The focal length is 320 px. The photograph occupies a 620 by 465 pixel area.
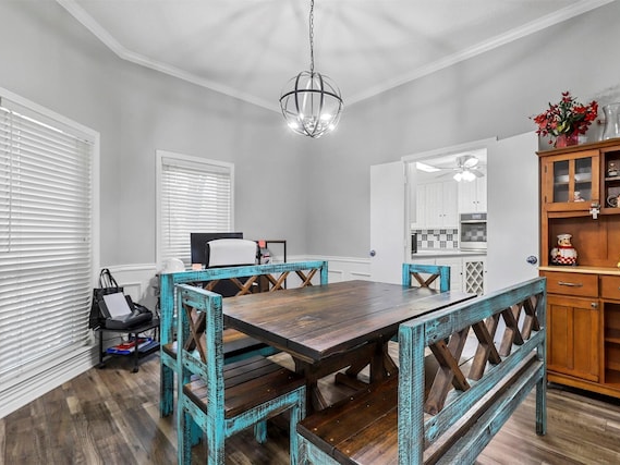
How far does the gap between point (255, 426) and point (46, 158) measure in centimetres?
262

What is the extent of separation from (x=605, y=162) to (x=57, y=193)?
4.42m

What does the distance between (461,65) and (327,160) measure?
2.11m

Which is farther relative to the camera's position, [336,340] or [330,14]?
[330,14]

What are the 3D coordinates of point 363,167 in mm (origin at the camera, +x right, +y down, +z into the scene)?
(740, -899, 4354)

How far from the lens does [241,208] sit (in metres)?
4.37

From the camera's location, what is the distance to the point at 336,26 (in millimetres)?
2948

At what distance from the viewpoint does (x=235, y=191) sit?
14.2ft

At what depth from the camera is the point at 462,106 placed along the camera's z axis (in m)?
3.35

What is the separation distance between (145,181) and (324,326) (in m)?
2.98

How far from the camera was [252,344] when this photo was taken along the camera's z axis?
1908mm

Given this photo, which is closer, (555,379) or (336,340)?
(336,340)

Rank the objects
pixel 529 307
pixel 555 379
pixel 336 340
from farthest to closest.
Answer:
pixel 555 379 > pixel 529 307 > pixel 336 340

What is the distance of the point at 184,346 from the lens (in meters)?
1.64

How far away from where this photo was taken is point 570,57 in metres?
2.67

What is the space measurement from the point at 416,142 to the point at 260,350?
3.00m

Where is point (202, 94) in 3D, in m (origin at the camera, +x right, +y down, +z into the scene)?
(-1.34, -1.72, 4.01)

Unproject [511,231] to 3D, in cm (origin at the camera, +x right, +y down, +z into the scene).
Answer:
(187, -1, 288)

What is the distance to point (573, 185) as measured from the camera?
96.9 inches

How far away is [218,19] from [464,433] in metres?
3.43

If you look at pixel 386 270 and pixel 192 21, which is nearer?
pixel 192 21

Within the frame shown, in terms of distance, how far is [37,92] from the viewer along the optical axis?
251 centimetres

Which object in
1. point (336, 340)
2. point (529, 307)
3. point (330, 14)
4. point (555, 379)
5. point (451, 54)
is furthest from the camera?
point (451, 54)
